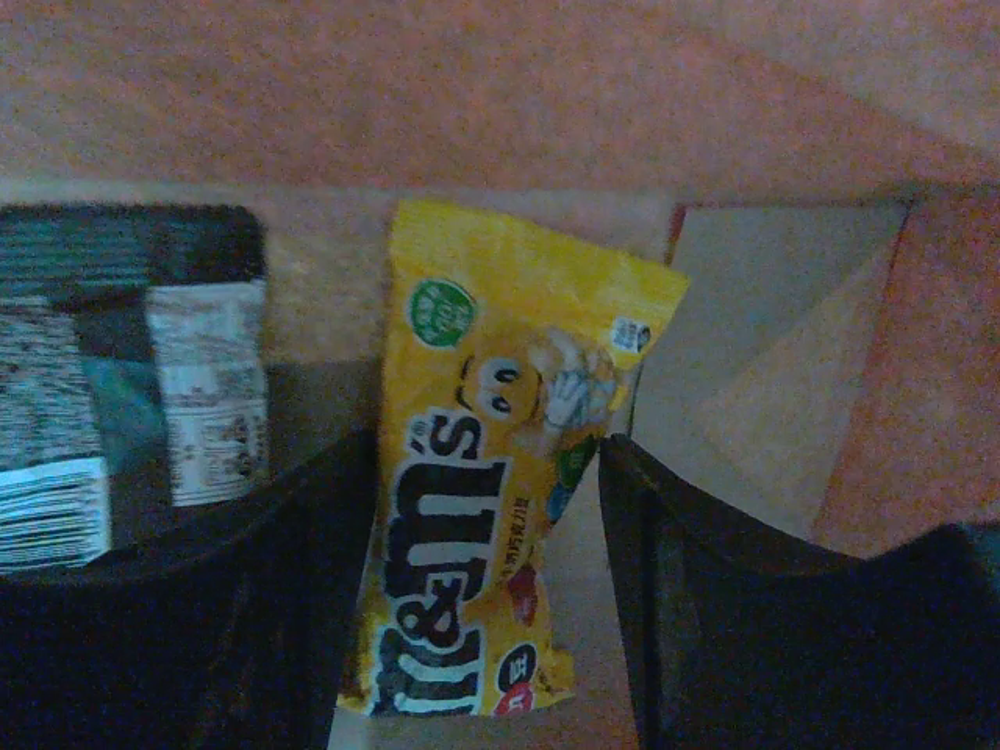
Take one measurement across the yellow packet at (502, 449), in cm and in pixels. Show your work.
Actual size ≈ 10.4 cm
Opposite edges: (451, 713), (545, 230)
Size in the image = √((545 - 451)² + (713 - 230)²) = 492 px
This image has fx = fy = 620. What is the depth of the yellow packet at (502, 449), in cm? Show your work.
Depth = focal length · actual size / size in the image = 620 · 10.4 / 492 = 13.1 cm
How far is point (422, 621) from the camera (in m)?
0.125
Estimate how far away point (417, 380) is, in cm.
11.8
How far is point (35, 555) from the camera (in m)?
0.108
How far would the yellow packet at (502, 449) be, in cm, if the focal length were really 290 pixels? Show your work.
Depth = focal length · actual size / size in the image = 290 · 10.4 / 492 = 6.1 cm
